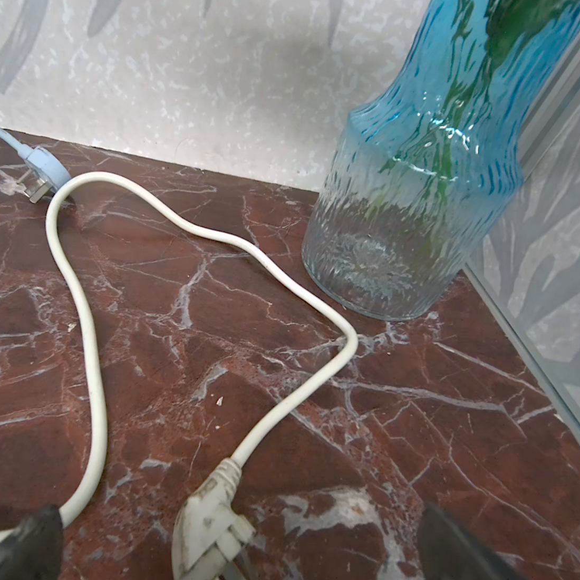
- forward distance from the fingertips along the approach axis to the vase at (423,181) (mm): 169
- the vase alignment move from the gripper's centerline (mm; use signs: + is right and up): [113, 60]
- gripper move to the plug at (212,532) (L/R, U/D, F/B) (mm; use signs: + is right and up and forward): [-11, -44, 26]
